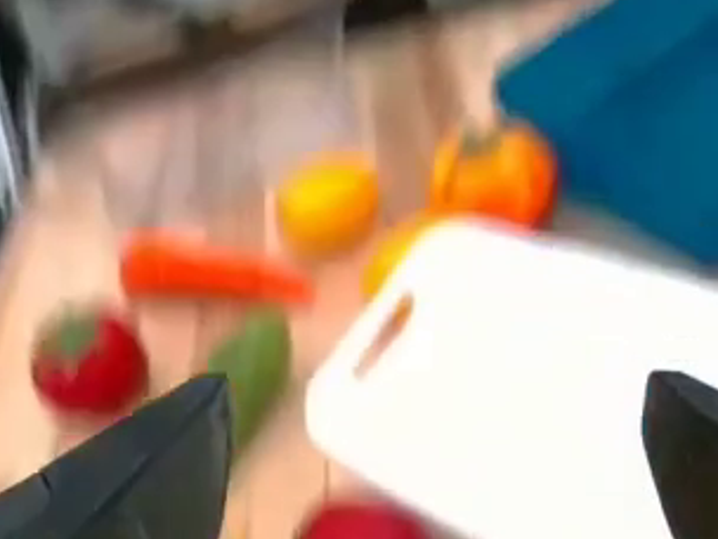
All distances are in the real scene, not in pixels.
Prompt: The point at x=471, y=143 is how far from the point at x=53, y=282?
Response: Just about 32.9cm.

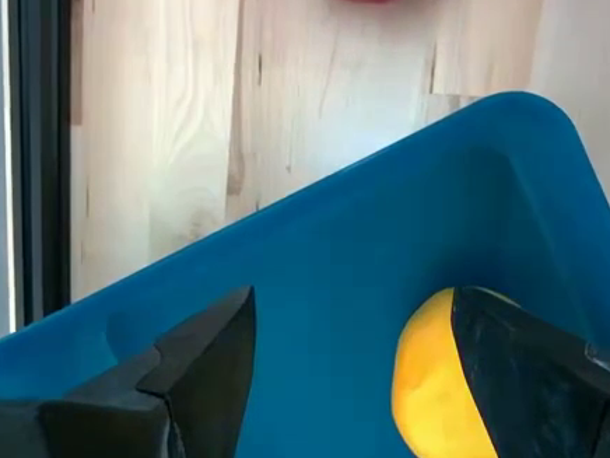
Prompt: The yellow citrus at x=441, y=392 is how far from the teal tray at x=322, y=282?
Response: Just about 7.5cm.

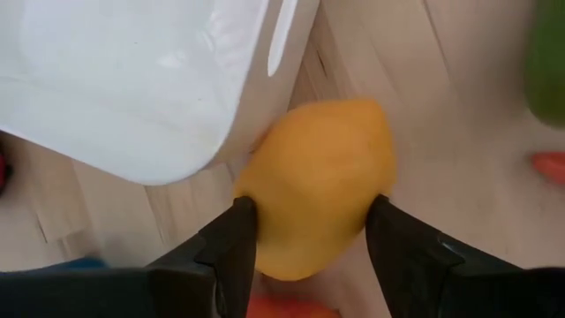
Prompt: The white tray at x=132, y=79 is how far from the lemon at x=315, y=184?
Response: Just about 12.8cm.

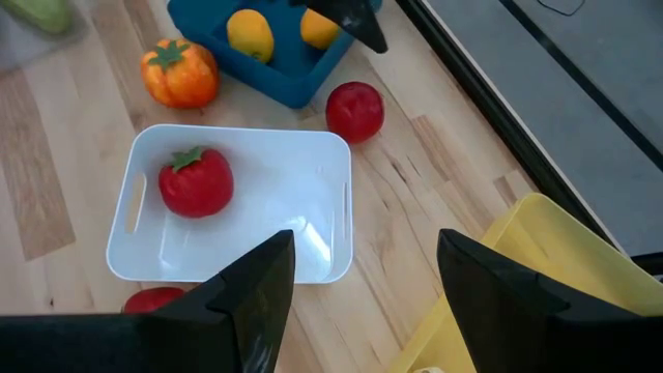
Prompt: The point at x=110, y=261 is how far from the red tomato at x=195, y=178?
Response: Just about 9.4cm.

